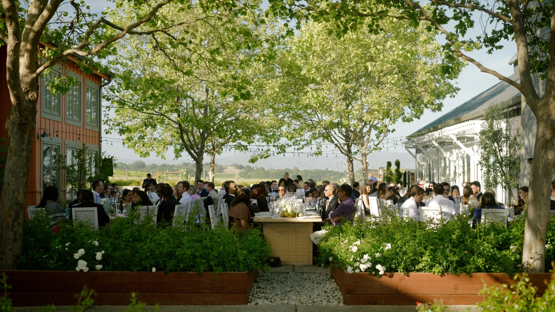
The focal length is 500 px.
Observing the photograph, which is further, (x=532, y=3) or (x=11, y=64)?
(x=532, y=3)

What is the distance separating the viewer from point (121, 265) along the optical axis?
6039mm

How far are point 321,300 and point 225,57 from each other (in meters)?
18.8

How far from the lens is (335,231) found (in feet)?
24.2

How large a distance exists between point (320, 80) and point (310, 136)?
454cm

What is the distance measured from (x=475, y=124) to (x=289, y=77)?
14.6 meters

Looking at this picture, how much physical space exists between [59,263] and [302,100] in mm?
21578

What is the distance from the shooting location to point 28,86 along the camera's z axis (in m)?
6.48

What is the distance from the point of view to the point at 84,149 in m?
16.3

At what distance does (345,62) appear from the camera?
84.9 ft

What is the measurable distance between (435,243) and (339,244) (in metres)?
1.29

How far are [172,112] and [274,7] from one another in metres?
19.3

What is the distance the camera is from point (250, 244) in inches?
261

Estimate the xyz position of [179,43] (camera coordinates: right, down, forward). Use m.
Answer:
(-1.60, -1.84, 8.13)

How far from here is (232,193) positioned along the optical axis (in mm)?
11719

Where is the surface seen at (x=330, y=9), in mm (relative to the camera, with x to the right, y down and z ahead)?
(730, -2003, 6816)

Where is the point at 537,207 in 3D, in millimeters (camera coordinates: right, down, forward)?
(3076, 604, 5898)

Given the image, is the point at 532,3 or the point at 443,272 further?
the point at 532,3

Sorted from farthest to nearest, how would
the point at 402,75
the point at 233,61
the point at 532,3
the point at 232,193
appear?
1. the point at 402,75
2. the point at 233,61
3. the point at 532,3
4. the point at 232,193

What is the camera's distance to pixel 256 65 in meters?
24.8

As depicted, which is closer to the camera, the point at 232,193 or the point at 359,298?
the point at 359,298

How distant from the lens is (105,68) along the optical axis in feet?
32.5

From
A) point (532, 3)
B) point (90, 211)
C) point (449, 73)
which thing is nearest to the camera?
point (449, 73)
